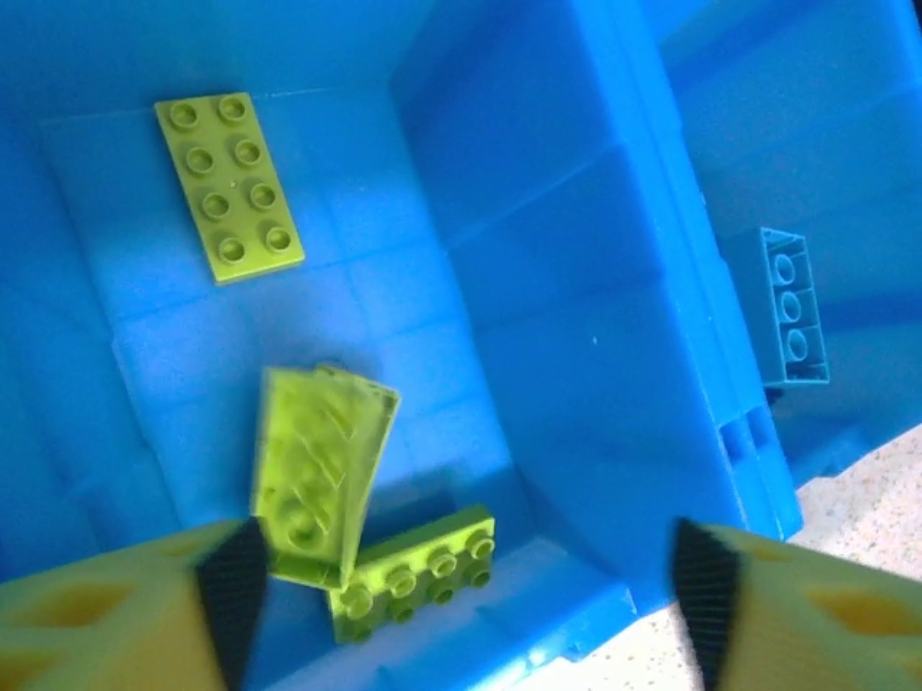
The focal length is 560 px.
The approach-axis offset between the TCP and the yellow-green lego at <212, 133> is 13.5 centimeters.
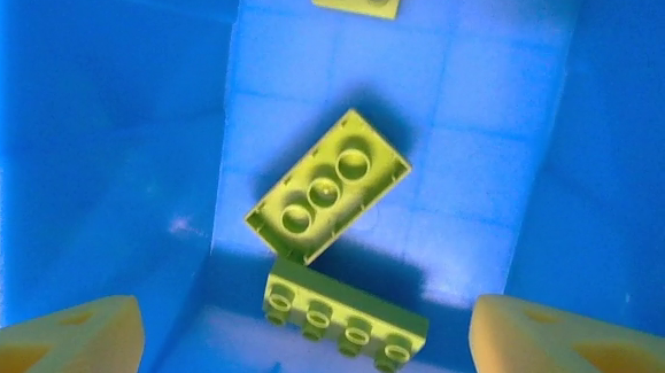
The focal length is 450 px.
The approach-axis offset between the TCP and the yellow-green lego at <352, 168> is 8.4 centimeters.
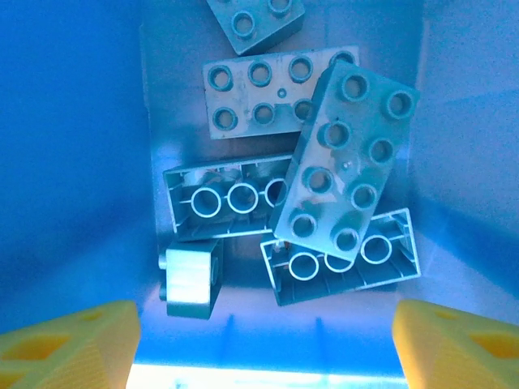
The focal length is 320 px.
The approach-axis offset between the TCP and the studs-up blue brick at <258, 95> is 6.9 centimeters.
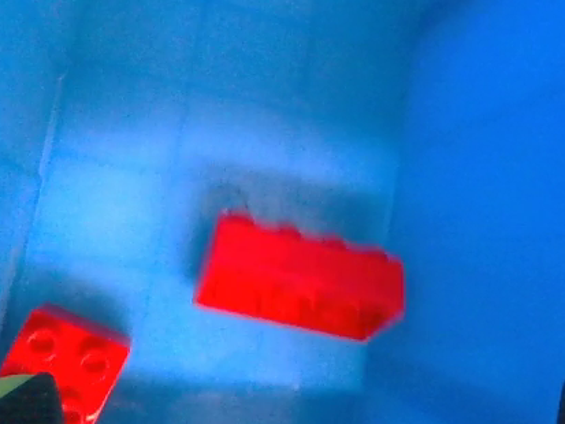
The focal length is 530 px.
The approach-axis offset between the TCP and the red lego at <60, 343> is 5.5 centimeters.
